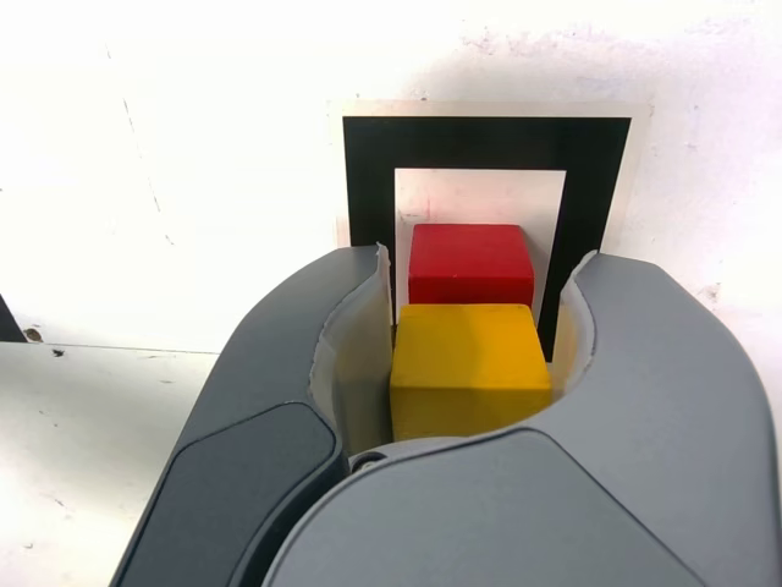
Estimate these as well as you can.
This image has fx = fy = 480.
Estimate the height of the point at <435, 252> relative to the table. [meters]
Its height is 0.023 meters.
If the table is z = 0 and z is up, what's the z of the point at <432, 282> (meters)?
It's 0.040 meters up.
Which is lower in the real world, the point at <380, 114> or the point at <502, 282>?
The point at <380, 114> is lower.
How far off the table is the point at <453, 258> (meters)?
It's 0.027 meters up.
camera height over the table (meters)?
It's 0.171 meters up.
